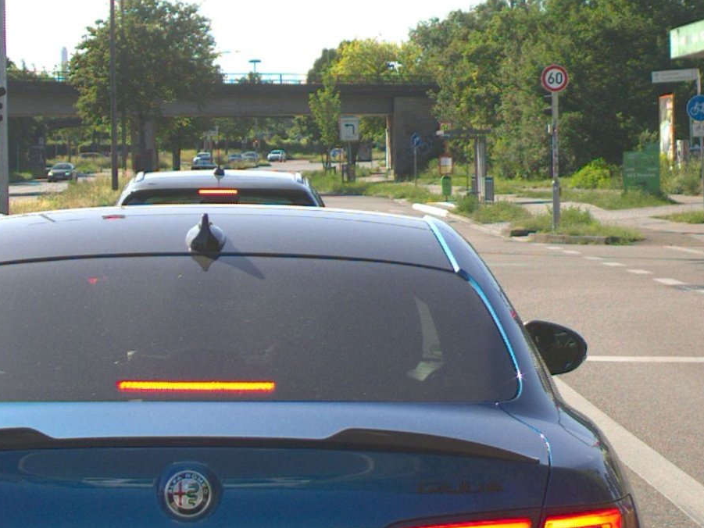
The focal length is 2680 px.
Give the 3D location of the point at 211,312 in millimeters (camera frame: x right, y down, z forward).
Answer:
(-269, 93, 5121)

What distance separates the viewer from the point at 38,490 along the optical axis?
461 centimetres

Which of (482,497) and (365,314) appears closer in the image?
(482,497)

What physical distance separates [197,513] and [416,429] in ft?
1.80

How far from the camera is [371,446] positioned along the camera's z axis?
4.68 metres

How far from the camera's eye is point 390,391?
5.13 m

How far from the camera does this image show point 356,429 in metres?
4.89

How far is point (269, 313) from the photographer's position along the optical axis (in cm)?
522

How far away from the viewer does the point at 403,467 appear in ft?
15.1

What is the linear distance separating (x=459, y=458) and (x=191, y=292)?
615 millimetres

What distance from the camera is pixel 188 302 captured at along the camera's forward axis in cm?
470

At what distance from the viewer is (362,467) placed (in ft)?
15.2

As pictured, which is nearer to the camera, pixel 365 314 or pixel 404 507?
pixel 404 507

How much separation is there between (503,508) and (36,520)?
81 cm

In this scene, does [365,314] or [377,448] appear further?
[365,314]

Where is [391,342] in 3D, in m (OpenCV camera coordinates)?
(0.07, 0.15, 5.11)

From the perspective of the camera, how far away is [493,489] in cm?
467

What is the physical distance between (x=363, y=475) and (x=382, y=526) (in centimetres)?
10

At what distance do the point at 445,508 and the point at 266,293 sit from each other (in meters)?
0.48

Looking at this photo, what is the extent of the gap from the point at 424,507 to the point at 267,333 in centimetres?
41

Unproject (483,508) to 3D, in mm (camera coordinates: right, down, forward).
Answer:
(228, 421, 4664)
